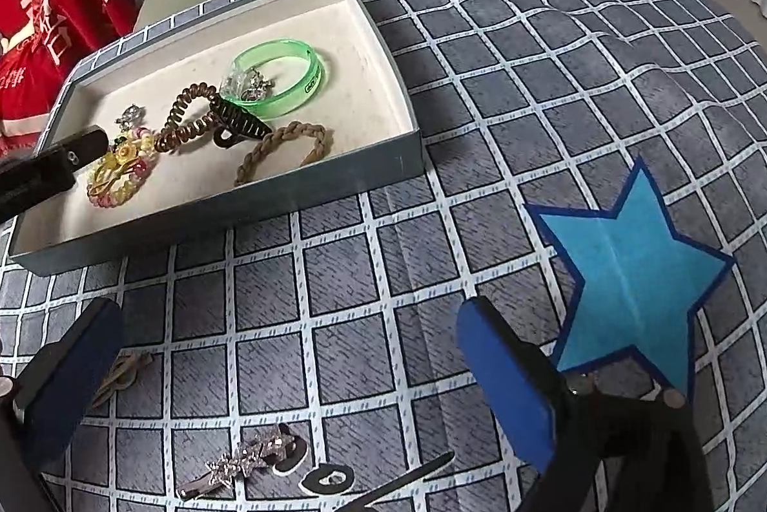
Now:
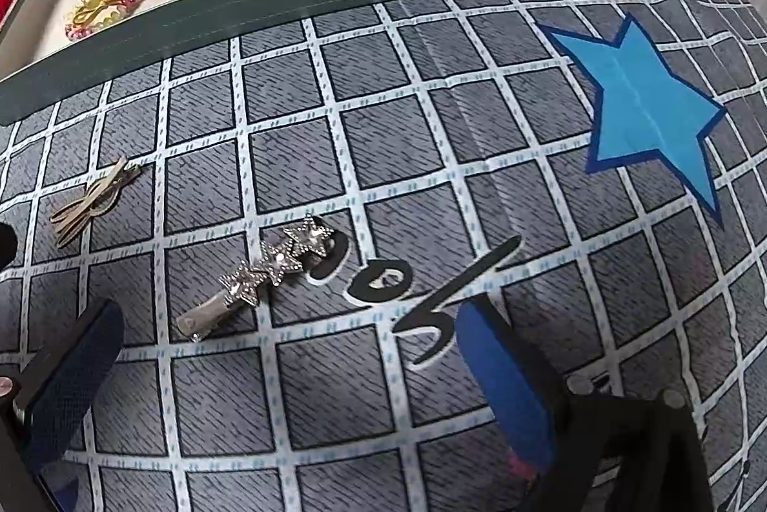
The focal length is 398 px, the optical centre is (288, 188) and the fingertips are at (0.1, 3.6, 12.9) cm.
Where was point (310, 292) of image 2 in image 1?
[274, 480]
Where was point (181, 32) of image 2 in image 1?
[183, 223]
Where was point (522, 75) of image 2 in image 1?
[495, 281]
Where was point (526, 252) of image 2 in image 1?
[456, 466]
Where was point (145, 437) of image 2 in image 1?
out of view
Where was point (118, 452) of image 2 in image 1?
out of view
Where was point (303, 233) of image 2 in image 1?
[270, 440]
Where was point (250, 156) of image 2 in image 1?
[236, 364]
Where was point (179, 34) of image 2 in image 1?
[182, 224]
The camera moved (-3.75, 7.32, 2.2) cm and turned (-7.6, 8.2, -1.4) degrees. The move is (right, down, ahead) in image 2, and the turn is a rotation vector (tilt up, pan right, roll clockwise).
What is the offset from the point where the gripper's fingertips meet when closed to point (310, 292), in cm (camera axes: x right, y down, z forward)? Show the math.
In image 1: (274, 480)
Lens distortion: too large to triangulate
Depth by eye ~ 13.2 cm
Right of the camera = (x - centre x) * depth / focal length = (310 - 288) * 13.2 / 398 = 0.7 cm
Down from the camera = (y - centre y) * depth / focal length = (292 - 188) * 13.2 / 398 = 3.4 cm
From the fingertips = (right, down, depth) - fingertips = (0.7, 3.4, 13.2) - (0.1, 3.6, 12.9) = (0.6, -0.2, 0.3) cm
Between the fingers? yes
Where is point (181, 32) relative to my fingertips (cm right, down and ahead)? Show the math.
In image 1: (183, 223)
Lens distortion: too large to triangulate
Depth by eye ~ 18.9 cm
Right of the camera ~ -5.5 cm
Down from the camera ~ -8.1 cm
From the fingertips = (right, down, depth) - fingertips = (-5.5, -8.1, 18.9) - (0.1, 3.6, 12.9) = (-5.6, -11.7, 6.0) cm
Between the fingers? no
